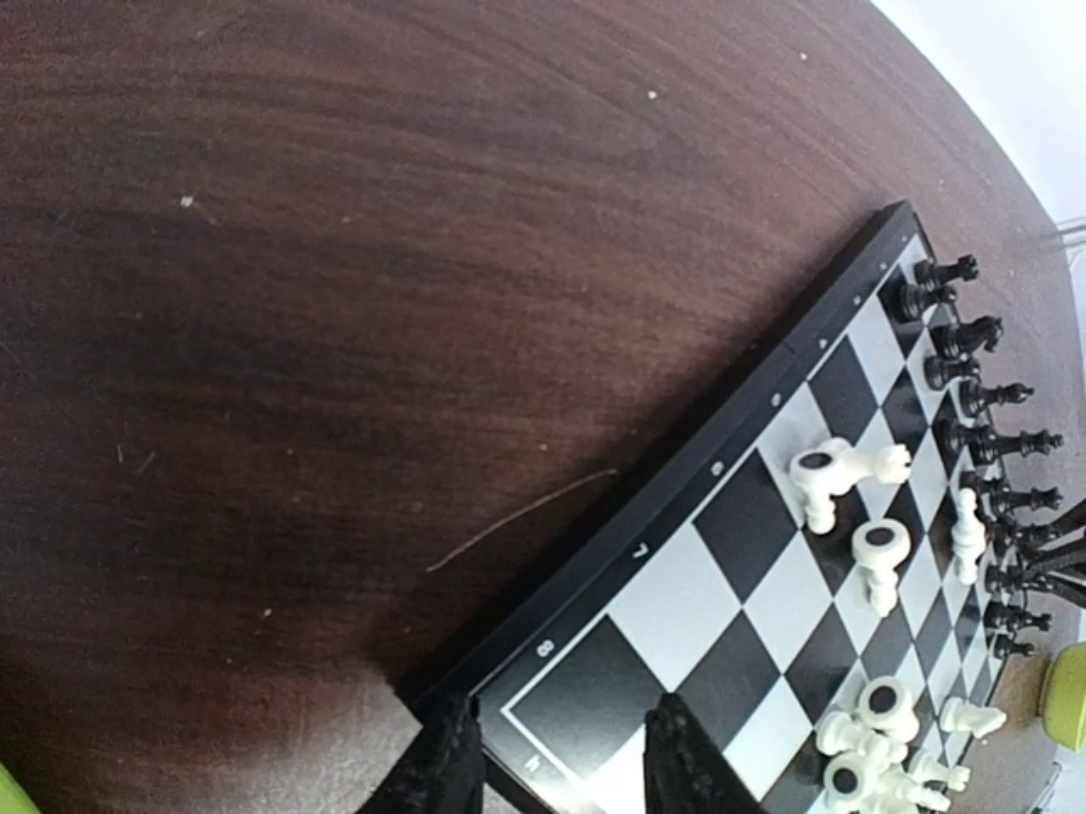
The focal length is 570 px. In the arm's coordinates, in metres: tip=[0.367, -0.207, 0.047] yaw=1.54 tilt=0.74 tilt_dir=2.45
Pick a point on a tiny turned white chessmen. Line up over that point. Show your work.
Tiny turned white chessmen: at (971, 538)
Going straight down, the gripper lands at: (513, 685)
Gap right in the image ≈ 0.211 m
Gap up in the image ≈ 0.017 m
Image right, in the arm's axes = (cos(yaw), sin(yaw)) = (cos(1.54), sin(1.54)) = (0.031, 1.000)
Image up, in the arm's axes = (-sin(yaw), cos(yaw)) = (-1.000, 0.031)
Move = gap right × image right + gap up × image up = 0.211 × (0.031, 1.000) + 0.017 × (-1.000, 0.031) = (-0.010, 0.212) m
Target = tip + move = (0.367, -0.207) + (-0.010, 0.212) = (0.357, 0.005) m
Length of the move = √((-0.010)² + 0.212²) = 0.212 m
Already lined up (within 0.02 m)? 0.212 ≥ 0.02, so no
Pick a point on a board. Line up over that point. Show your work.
Board: at (703, 594)
Going straight down, the gripper lands at: (513, 685)
Gap right in the image ≈ 0.053 m
Gap up in the image ≈ 0.016 m
Image right, in the arm's axes = (cos(yaw), sin(yaw)) = (cos(1.54), sin(1.54)) = (0.031, 1.000)
Image up, in the arm's axes = (-sin(yaw), cos(yaw)) = (-1.000, 0.031)
Move = gap right × image right + gap up × image up = 0.053 × (0.031, 1.000) + 0.016 × (-1.000, 0.031) = (-0.014, 0.053) m
Target = tip + move = (0.367, -0.207) + (-0.014, 0.053) = (0.353, -0.154) m
Length of the move = √((-0.014)² + 0.053²) = 0.055 m
Already lined up (within 0.02 m)? 0.055 ≥ 0.02, so no
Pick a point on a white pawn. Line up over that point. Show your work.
White pawn: at (827, 470)
Going straight down, the gripper lands at: (513, 685)
Gap right in the image ≈ 0.089 m
Gap up in the image ≈ 0.047 m
Image right, in the arm's axes = (cos(yaw), sin(yaw)) = (cos(1.54), sin(1.54)) = (0.031, 1.000)
Image up, in the arm's axes = (-sin(yaw), cos(yaw)) = (-1.000, 0.031)
Move = gap right × image right + gap up × image up = 0.089 × (0.031, 1.000) + 0.047 × (-1.000, 0.031) = (-0.044, 0.090) m
Target = tip + move = (0.367, -0.207) + (-0.044, 0.090) = (0.323, -0.117) m
Length of the move = √((-0.044)² + 0.090²) = 0.100 m
Already lined up (within 0.02 m)? 0.100 ≥ 0.02, so no
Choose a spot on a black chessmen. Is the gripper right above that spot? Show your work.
Black chessmen: at (956, 340)
Going straight down, the gripper lands at: (513, 685)
Gap right in the image ≈ 0.204 m
Gap up in the image ≈ 0.105 m
Image right, in the arm's axes = (cos(yaw), sin(yaw)) = (cos(1.54), sin(1.54)) = (0.031, 1.000)
Image up, in the arm's axes = (-sin(yaw), cos(yaw)) = (-1.000, 0.031)
Move = gap right × image right + gap up × image up = 0.204 × (0.031, 1.000) + 0.105 × (-1.000, 0.031) = (-0.099, 0.207) m
Target = tip + move = (0.367, -0.207) + (-0.099, 0.207) = (0.268, 0.000) m
Length of the move = √((-0.099)² + 0.207²) = 0.229 m
Lined up (within 0.02 m)? 0.229 ≥ 0.02, so no
